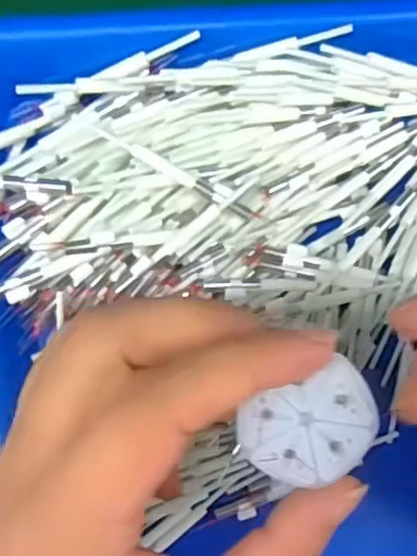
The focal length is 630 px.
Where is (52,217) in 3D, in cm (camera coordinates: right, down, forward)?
(-5.6, -2.0, 24.9)

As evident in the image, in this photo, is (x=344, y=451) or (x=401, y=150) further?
(x=401, y=150)

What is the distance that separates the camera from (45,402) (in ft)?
0.55

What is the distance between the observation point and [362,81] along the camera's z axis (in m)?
0.27

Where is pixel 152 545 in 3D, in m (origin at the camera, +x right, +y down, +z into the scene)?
(-0.024, 0.111, 0.250)

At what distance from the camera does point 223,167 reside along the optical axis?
25.4cm

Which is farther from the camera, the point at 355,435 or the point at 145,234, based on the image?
the point at 145,234

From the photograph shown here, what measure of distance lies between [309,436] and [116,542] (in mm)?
59

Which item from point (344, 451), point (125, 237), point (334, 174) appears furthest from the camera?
point (334, 174)

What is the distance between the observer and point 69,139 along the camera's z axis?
25.5 centimetres

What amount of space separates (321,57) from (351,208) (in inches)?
2.27

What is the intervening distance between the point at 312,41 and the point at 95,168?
98 mm

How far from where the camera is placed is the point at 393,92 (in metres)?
0.27

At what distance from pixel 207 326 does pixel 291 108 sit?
4.87 inches

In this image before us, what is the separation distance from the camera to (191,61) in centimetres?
27.1

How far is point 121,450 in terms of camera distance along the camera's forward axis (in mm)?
147

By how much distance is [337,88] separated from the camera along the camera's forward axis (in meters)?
0.26

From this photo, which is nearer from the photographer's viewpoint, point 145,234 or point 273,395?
point 273,395

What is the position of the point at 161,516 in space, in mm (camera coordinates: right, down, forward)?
(-20, 100, 254)

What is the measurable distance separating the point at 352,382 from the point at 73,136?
0.14m

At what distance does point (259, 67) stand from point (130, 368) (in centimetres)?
15.0

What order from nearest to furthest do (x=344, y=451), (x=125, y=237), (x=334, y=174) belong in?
(x=344, y=451)
(x=125, y=237)
(x=334, y=174)

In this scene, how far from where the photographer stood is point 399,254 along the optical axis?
0.850 feet
